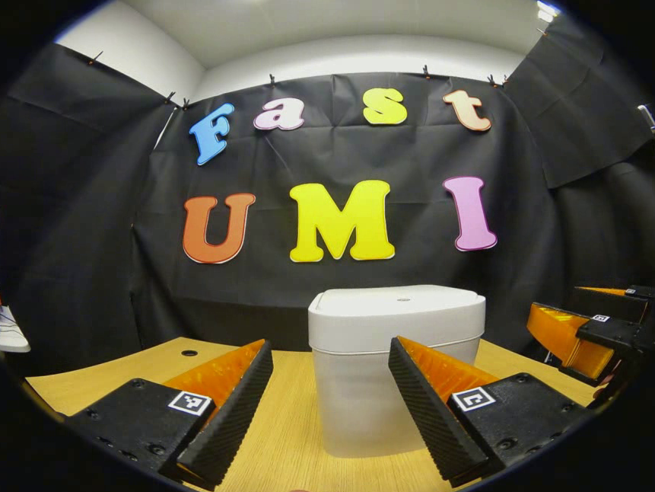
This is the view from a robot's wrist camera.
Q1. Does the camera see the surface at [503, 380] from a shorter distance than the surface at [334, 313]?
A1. Yes

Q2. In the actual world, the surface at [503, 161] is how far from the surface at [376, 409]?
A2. About 98.9 centimeters, straight-line.

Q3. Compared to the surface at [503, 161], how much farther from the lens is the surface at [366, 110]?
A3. About 12.7 centimeters further away.

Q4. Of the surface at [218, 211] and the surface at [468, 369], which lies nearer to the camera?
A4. Closer: the surface at [468, 369]

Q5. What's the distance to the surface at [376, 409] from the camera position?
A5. 20.0 centimeters from the camera.

